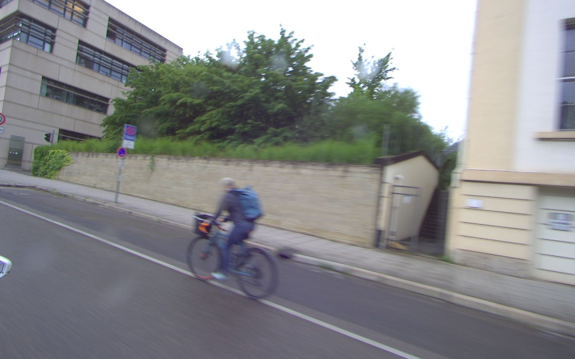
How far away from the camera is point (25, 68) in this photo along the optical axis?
25.6 m

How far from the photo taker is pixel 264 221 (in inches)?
159

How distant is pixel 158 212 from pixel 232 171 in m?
3.28

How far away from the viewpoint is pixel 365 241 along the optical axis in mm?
9435

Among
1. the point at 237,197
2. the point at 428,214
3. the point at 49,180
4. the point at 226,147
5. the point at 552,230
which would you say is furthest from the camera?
the point at 49,180

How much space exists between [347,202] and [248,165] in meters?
4.49

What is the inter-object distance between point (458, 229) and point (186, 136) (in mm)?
15230

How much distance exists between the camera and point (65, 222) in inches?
295

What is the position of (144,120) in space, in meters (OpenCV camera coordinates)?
(-10.09, -4.54, 20.61)

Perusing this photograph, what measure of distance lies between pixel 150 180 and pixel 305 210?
9.06 meters

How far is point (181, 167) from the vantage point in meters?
14.1

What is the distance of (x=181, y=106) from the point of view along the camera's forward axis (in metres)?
18.1

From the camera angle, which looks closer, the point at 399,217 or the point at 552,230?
the point at 552,230

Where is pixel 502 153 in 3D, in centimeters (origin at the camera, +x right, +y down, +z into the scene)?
(605, -94, 837)

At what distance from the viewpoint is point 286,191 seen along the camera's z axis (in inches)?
437

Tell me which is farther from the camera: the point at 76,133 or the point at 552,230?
the point at 76,133

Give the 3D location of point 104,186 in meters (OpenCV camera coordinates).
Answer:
(-10.77, -0.04, 17.24)

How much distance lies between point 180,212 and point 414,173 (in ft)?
33.6

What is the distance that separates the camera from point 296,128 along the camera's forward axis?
15.0m

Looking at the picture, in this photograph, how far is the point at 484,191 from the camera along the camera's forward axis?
8468 mm

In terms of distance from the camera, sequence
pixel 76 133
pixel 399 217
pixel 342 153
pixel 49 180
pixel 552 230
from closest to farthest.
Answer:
pixel 552 230
pixel 342 153
pixel 399 217
pixel 49 180
pixel 76 133

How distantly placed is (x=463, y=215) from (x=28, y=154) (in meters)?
33.4
